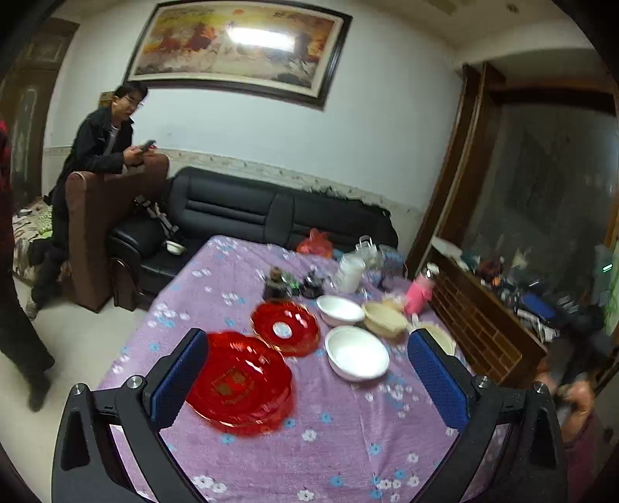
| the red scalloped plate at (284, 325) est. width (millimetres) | 157 |
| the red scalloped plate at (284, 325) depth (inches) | 22.5 |
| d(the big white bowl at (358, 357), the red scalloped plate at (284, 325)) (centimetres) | 19.4 |
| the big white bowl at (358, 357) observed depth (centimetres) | 51.0 |
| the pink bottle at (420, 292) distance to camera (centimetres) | 74.3 |
